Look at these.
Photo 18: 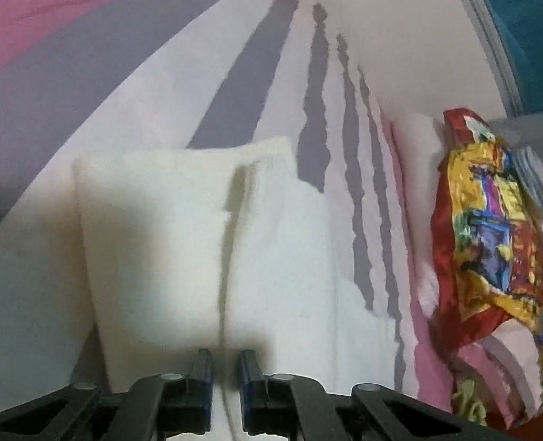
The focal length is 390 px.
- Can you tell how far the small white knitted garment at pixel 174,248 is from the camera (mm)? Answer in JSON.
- {"answer_mm": 145}
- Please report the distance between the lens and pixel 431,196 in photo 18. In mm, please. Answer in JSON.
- {"answer_mm": 728}
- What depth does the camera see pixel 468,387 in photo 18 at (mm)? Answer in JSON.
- {"answer_mm": 692}
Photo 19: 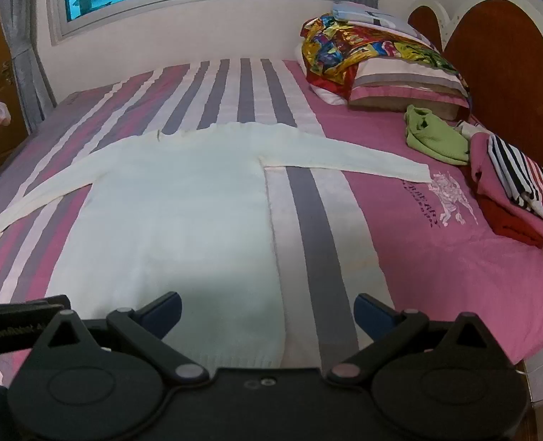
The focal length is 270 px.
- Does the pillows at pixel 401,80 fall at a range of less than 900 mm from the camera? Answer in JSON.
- {"answer": true}
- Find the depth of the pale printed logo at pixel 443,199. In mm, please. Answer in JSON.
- {"answer_mm": 472}
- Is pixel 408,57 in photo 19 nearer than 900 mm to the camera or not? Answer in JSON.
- {"answer": true}
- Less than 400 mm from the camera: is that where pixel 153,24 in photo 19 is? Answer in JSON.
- {"answer": false}
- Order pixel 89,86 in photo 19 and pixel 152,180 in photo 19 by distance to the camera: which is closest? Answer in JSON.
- {"answer": "pixel 152,180 in photo 19"}
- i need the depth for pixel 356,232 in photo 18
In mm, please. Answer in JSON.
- {"answer_mm": 431}
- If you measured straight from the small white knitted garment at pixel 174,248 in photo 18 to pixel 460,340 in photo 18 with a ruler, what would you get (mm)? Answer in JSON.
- {"answer_mm": 575}
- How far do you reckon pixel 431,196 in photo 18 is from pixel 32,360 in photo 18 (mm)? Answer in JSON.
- {"answer_mm": 741}
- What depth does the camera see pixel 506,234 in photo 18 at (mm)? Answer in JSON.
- {"answer_mm": 622}
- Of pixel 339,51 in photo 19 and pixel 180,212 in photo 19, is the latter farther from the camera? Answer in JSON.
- {"answer": false}
